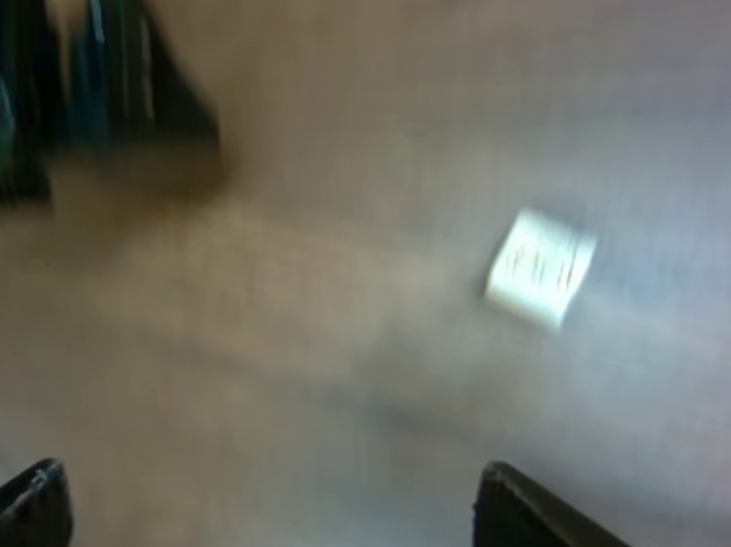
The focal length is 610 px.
**In this image, which is closer: the surface at column 187, row 447 or the surface at column 23, row 159?**
Pretty sure it's the surface at column 23, row 159.

**what depth is the surface at column 337, row 273 at**
Looks like 290mm.

**Say the depth of the surface at column 307, row 484.**
Approximately 282mm.

**camera to the surface at column 79, row 271 distance pls**
Depth: 321mm.

**the surface at column 28, row 491 vs the surface at column 688, row 413, which is further away**
The surface at column 688, row 413, by depth.

**Measure how far the surface at column 28, row 491 and the surface at column 23, row 159 are from each other.**
I'd say 140mm.

